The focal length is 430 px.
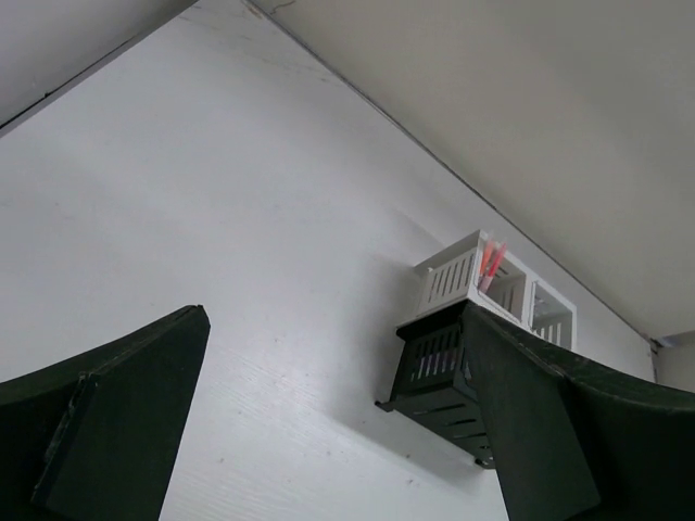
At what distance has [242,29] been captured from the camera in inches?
24.46

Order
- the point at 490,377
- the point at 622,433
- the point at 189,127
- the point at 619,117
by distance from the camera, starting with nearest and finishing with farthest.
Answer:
the point at 622,433
the point at 490,377
the point at 189,127
the point at 619,117

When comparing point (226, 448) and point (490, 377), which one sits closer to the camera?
point (490, 377)

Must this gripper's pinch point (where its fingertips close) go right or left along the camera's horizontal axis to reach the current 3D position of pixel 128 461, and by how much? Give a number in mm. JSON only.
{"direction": "left", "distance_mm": 45}

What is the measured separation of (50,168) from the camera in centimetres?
40.5

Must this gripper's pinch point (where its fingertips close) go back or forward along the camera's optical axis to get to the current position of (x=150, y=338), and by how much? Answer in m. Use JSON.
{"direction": "back", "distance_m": 0.040}

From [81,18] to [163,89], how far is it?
10.1 cm

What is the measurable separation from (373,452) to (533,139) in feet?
1.81

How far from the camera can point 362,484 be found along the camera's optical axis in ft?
1.48

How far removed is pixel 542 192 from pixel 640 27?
28.7 cm

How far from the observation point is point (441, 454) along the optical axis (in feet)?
1.71

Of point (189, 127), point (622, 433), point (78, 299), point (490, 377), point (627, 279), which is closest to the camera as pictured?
point (622, 433)

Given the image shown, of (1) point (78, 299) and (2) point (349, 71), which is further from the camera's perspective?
(2) point (349, 71)

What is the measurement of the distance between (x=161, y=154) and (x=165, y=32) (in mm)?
192

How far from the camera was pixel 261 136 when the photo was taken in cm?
56.2

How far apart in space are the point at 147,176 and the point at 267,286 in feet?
0.57

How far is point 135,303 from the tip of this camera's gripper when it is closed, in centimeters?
32.0

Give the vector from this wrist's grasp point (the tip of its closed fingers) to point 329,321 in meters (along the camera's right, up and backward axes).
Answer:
(-0.019, -0.050, -0.359)

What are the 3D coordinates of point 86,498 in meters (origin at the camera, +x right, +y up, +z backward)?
(-0.052, -0.046, -0.082)

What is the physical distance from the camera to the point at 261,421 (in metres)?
0.42

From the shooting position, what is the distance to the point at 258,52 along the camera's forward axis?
621mm

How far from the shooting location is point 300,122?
611 millimetres

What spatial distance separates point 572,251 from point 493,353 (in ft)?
2.74

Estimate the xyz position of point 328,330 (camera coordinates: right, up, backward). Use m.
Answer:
(-0.026, -0.075, -0.503)

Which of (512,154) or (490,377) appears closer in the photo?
(490,377)

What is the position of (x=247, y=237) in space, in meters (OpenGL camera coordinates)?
(-0.120, 0.034, -0.493)

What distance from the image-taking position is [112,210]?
422 millimetres
